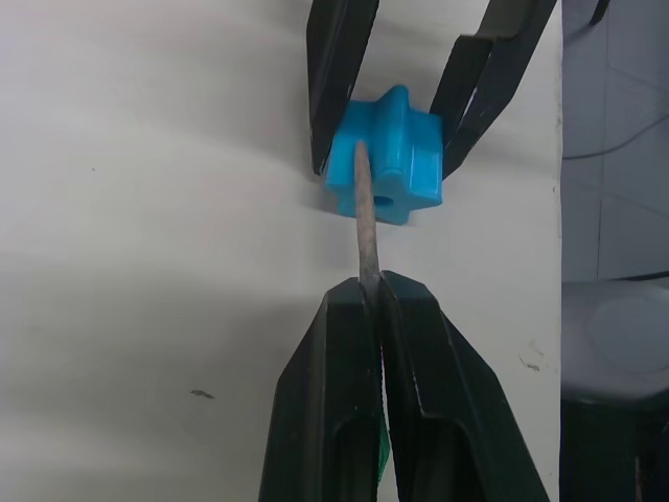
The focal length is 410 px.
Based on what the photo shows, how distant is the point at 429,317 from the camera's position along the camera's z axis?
0.238 feet

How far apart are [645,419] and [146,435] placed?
1.024 feet

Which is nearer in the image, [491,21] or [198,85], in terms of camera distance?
[491,21]

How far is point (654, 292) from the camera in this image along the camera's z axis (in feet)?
0.883

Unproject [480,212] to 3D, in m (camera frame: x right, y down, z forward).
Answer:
(0.051, -0.013, 0.142)

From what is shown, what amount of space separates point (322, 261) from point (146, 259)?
51 mm

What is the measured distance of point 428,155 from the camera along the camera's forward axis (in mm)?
117

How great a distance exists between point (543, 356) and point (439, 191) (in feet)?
0.209

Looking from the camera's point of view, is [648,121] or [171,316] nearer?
[171,316]

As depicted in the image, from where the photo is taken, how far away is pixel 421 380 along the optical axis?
61 mm

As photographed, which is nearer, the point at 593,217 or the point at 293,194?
the point at 293,194

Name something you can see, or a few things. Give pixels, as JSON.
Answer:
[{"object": "lace", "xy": [365, 224]}]

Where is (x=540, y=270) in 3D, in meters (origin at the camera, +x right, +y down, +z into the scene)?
(0.071, 0.007, 0.139)

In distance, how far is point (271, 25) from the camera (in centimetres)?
15.3

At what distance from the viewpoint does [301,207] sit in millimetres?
130

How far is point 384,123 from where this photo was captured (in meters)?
0.115

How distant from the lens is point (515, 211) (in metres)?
0.145

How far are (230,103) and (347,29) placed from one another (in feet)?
0.174
